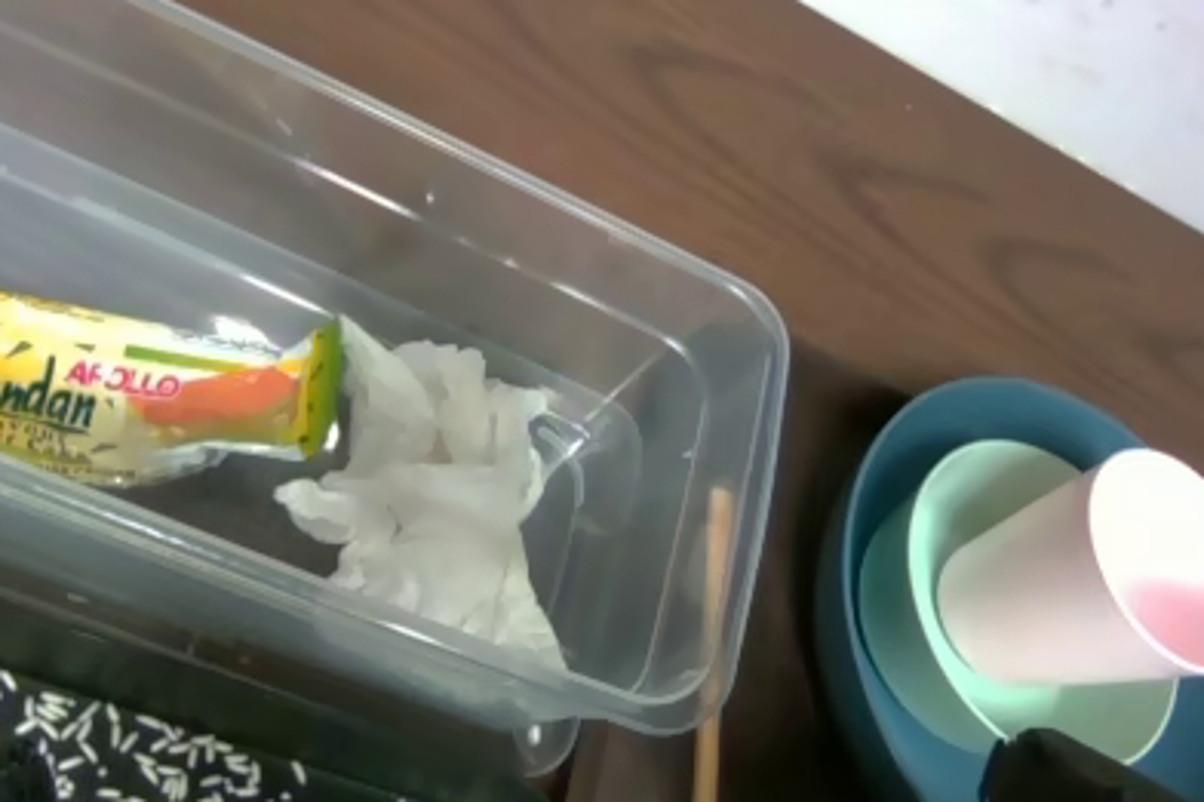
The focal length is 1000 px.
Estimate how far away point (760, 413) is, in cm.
27.4
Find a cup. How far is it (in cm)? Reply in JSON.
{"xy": [1107, 591], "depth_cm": 30.6}
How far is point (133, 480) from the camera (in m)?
0.289
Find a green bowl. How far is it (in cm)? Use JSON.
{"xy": [990, 477], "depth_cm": 36.9}
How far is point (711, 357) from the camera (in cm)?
30.2
